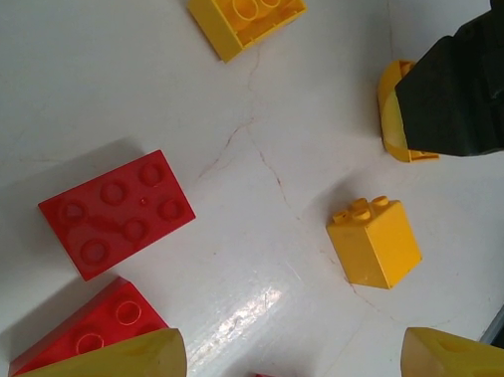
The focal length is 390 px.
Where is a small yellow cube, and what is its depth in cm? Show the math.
Pixel: (376, 243)
Endpoints: (357, 200), (393, 286)
Size in the image = √((393 - 357)² + (286 - 200)²) = 93 px
Actual size ≈ 5.2 cm
Distance = focal length × actual size / size in the image = 390 × 5.2 / 93 = 21.8 cm
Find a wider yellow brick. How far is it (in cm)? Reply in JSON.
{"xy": [246, 7], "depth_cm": 18.2}
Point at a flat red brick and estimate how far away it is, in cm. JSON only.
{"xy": [118, 214], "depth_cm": 14.5}
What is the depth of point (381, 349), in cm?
24.5
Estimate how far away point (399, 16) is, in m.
0.27
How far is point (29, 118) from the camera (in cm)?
14.8
